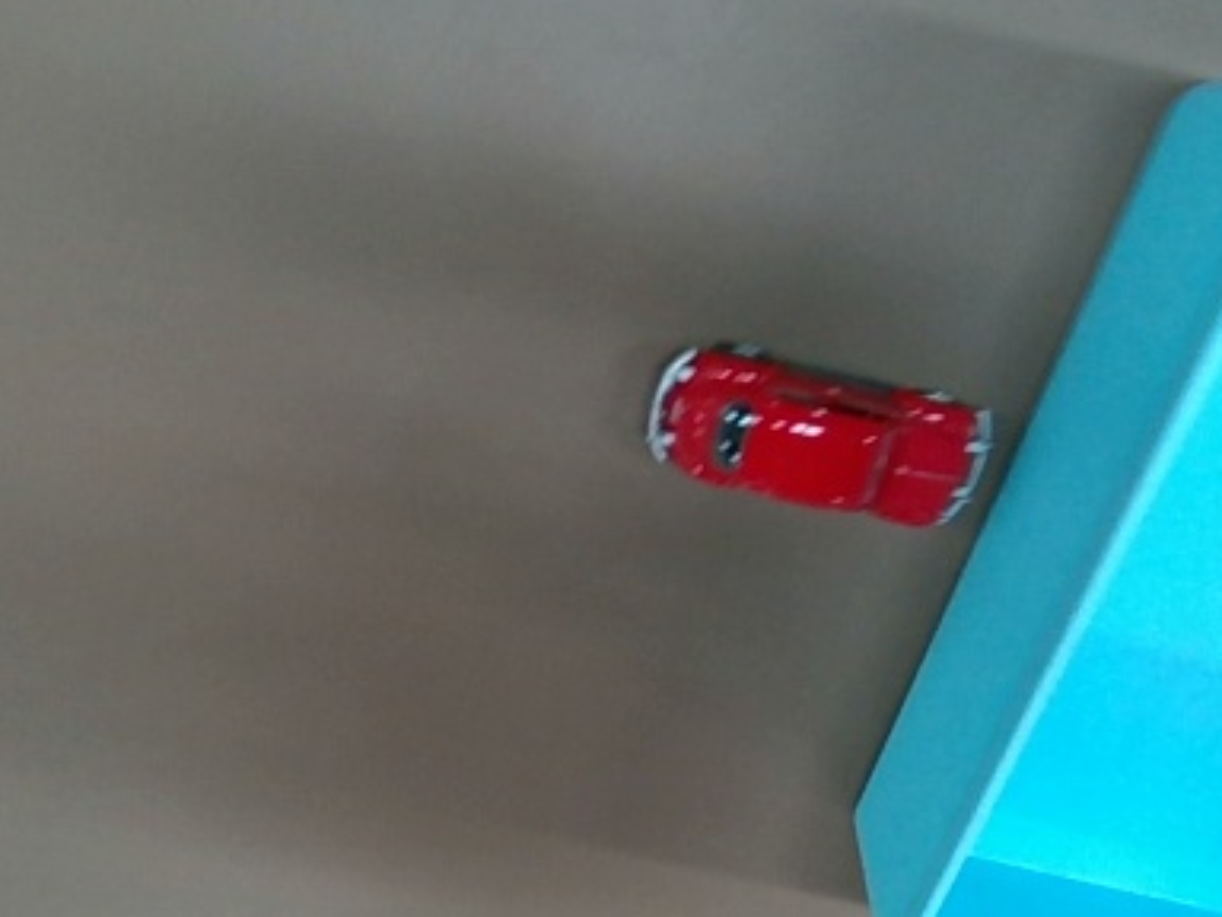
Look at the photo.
<question>Which half of the picture would contain the toy near (816, 437), right or left, after a flip that keeps the top and bottom edges where they are?</question>
<answer>left</answer>
<question>In photo terms, if a rope tied to the toy near (816, 437) is pulled rightwards, does the toy near (816, 437) move toward the centre or away from the centre?</question>
<answer>away from the centre</answer>
